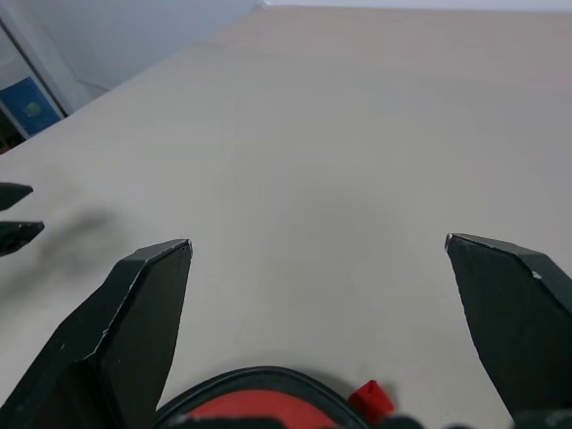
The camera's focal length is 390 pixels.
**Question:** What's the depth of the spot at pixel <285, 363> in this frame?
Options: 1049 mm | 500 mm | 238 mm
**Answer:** 238 mm

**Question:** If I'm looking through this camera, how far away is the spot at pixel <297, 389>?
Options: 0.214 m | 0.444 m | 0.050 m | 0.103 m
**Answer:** 0.214 m

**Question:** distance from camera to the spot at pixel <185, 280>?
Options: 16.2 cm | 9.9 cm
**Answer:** 9.9 cm

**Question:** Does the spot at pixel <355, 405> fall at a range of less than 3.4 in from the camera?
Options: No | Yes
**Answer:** No

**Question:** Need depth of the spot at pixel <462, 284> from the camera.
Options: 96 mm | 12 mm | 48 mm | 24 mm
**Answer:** 96 mm

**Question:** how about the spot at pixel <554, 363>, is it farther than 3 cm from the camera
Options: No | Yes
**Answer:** Yes

